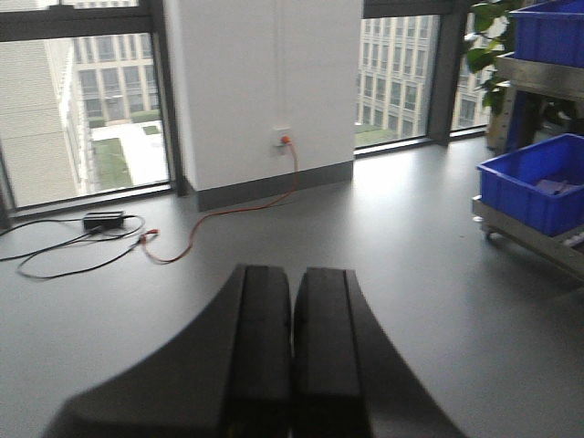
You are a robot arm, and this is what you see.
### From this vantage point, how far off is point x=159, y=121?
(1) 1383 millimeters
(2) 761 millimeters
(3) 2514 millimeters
3

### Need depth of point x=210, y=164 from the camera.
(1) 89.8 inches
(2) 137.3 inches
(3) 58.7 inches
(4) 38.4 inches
1

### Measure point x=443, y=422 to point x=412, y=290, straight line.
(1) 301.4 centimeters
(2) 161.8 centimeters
2

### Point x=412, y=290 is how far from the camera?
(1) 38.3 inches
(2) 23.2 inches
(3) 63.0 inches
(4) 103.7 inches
3

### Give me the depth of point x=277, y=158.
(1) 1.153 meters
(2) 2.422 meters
2

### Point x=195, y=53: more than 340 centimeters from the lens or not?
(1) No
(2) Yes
1

